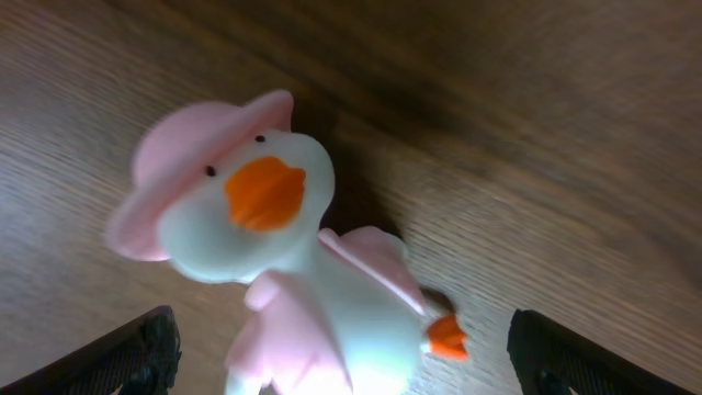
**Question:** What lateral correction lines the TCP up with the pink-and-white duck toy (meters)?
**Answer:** 0.030 metres left

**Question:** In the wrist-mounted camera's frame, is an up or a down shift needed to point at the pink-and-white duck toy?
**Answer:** Up

